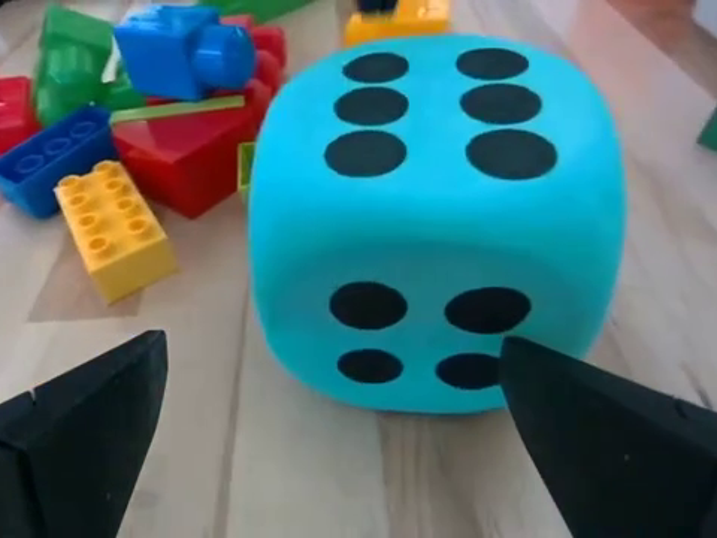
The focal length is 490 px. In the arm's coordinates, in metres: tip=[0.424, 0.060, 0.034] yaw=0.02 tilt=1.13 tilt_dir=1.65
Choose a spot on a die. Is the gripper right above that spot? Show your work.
Die: at (436, 193)
Going straight down, the gripper lands at: (348, 444)
Error right in the image ≈ 0.021 m
Error up in the image ≈ 0.011 m
Image right, in the arm's axes = (cos(yaw), sin(yaw)) = (cos(0.02), sin(0.02)) = (1.000, 0.020)
Image up, in the arm's axes = (-sin(yaw), cos(yaw)) = (-0.020, 1.000)
Move = error right × image right + error up × image up = 0.021 × (1.000, 0.020) + 0.011 × (-0.020, 1.000) = (0.021, 0.011) m
Goal = tip + move = (0.424, 0.060) + (0.021, 0.011) = (0.445, 0.071) m
Length of the move = √(0.021² + 0.011²) = 0.024 m
Lined up (within 0.02 m)? 0.024 ≥ 0.02, so no
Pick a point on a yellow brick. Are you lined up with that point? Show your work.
Yellow brick: at (118, 233)
Going straight down, the gripper lands at: (348, 444)
Error right in the image ≈ -0.081 m
Error up in the image ≈ 0.079 m
Image right, in the arm's axes = (cos(yaw), sin(yaw)) = (cos(0.02), sin(0.02)) = (1.000, 0.020)
Image up, in the arm's axes = (-sin(yaw), cos(yaw)) = (-0.020, 1.000)
Move = error right × image right + error up × image up = -0.081 × (1.000, 0.020) + 0.079 × (-0.020, 1.000) = (-0.083, 0.077) m
Goal = tip + move = (0.424, 0.060) + (-0.083, 0.077) = (0.341, 0.137) m
Length of the move = √((-0.083)² + 0.077²) = 0.113 m
Lined up (within 0.02 m)? 0.113 ≥ 0.02, so no
